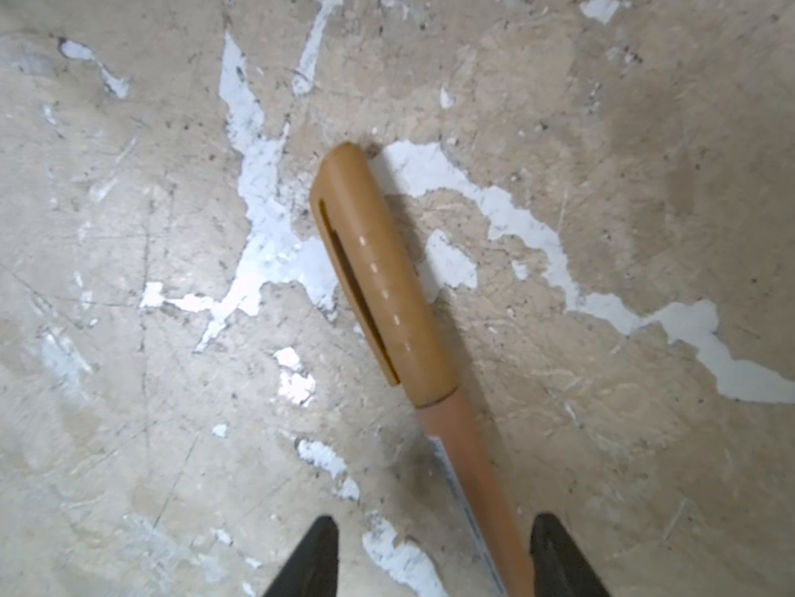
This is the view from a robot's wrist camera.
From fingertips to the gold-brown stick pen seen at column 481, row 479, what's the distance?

That's about 19 millimeters.

